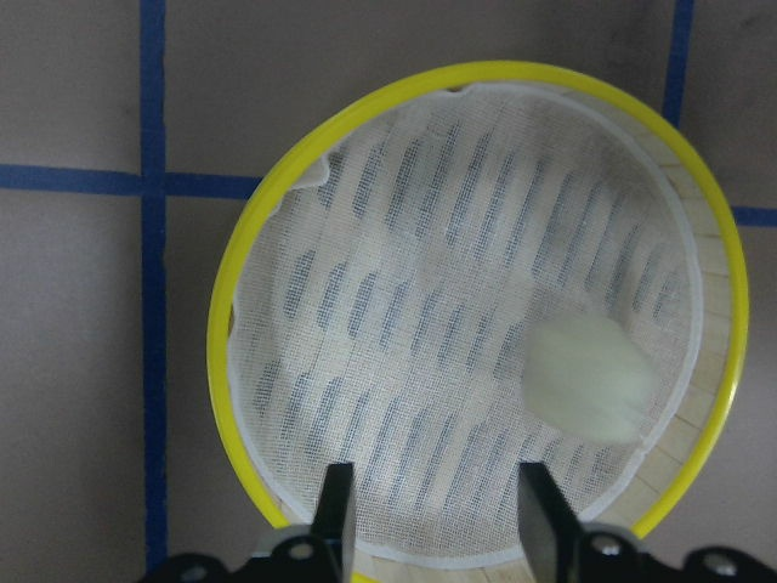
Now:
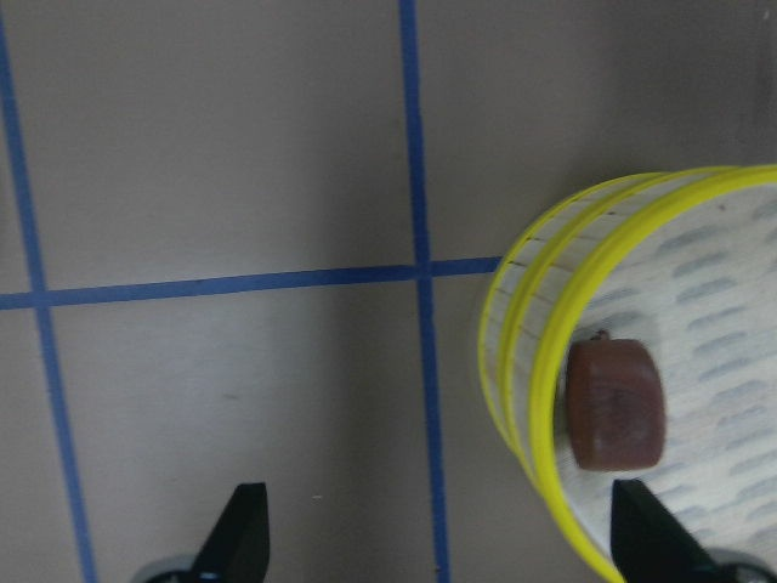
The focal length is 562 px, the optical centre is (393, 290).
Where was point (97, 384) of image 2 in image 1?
out of view
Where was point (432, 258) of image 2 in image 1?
[168, 167]
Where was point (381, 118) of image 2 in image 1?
out of view
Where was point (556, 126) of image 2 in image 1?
[364, 5]
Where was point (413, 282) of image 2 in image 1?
[137, 199]
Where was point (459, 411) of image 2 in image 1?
[195, 390]
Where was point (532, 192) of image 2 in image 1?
[322, 93]
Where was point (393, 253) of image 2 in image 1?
[108, 150]
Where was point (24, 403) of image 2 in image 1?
out of view
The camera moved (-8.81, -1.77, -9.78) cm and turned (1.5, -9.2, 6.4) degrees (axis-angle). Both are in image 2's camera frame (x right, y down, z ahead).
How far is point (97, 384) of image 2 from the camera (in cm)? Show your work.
Same point in image 1: out of view, so can't triangulate
Estimated depth ≈ 36.2 cm
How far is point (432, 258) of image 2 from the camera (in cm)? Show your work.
Same point in image 1: (168, 167)
Lens distortion: small
Corrected for the turn = (168, 167) rotated by (-1.5, 9.2, -6.4) degrees = (257, 208)
Disparity in x = 257 - 432 = -175 px
Pixels from centre = 257 - 393 = -136 px
Depth = (focal length * move right - pixels from centre * move ahead) / disparity = (562 * (-8.81) - (-136) * (-9.78)) / (-175) = (-4951.22 - 1330.08) / (-175) = -6281.3 / (-175) = 35.9 cm
